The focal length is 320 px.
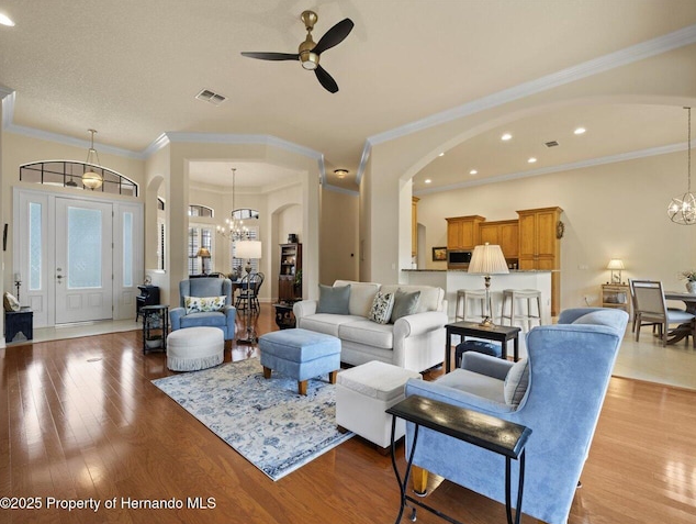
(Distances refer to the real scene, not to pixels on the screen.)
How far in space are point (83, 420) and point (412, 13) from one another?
4.44 metres

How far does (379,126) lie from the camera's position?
17.6 ft

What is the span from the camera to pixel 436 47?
336 centimetres

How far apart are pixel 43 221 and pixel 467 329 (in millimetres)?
7341

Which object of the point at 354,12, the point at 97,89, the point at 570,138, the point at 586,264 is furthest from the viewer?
the point at 586,264

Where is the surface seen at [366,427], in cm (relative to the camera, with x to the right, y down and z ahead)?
(13, 114, 220)

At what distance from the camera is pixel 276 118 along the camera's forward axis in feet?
16.6

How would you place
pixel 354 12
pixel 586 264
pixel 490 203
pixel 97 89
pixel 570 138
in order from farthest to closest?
pixel 490 203 > pixel 586 264 > pixel 570 138 > pixel 97 89 > pixel 354 12

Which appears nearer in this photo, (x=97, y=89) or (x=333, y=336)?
(x=333, y=336)

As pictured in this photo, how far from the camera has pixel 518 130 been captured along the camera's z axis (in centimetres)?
557

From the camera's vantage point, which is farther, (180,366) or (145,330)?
(145,330)

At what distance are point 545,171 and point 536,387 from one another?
810 cm

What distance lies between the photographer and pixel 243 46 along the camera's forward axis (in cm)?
338

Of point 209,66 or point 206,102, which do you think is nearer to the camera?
point 209,66

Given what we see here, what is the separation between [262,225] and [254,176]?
183cm

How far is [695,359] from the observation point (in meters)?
4.30

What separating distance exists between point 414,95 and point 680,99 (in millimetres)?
2740

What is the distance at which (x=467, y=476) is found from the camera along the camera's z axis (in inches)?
61.5

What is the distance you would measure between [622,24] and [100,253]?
856 cm

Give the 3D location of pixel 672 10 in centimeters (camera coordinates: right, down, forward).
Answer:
(285, -221, 283)

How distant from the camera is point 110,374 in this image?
3622mm

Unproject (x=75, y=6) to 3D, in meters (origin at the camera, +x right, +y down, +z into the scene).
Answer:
(-2.43, -2.28, 2.87)

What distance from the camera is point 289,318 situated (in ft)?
19.8
